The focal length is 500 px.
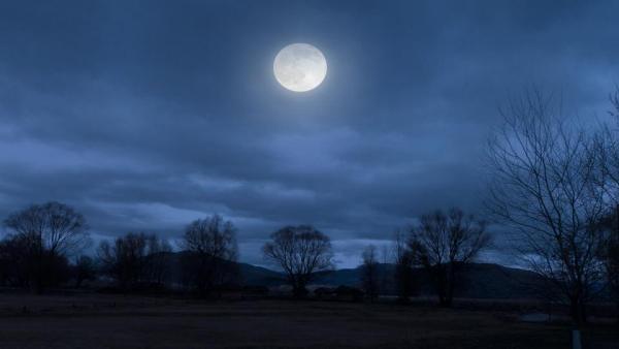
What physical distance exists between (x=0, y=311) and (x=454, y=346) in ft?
126

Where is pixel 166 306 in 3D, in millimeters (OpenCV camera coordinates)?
(-17458, 16072, 61375)

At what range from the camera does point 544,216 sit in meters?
9.73

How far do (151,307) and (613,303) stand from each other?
5562cm

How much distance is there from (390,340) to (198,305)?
43.9 m

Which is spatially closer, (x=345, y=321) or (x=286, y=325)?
(x=286, y=325)

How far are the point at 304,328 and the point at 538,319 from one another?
92.3 ft

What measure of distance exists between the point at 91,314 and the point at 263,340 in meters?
24.0

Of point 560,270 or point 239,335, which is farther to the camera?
point 239,335

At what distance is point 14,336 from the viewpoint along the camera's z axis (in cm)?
2628

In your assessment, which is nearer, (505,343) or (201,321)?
(505,343)

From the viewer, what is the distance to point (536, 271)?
952 cm

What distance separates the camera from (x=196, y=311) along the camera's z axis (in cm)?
5200

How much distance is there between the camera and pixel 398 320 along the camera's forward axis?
4781cm

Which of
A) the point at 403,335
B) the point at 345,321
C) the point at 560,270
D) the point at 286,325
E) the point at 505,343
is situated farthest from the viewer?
the point at 345,321

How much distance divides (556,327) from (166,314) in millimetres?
33394

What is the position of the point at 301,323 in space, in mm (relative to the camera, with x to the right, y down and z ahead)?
(-627, 12075, 40688)

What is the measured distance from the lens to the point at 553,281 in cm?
914

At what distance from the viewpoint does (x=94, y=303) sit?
198 feet

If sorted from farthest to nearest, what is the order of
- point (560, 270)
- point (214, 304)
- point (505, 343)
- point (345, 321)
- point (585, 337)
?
point (214, 304) → point (345, 321) → point (505, 343) → point (585, 337) → point (560, 270)

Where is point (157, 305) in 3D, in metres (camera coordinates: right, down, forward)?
(-18.97, 16.27, 62.62)

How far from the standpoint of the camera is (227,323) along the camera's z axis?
126ft

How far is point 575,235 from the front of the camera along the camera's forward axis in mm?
9008
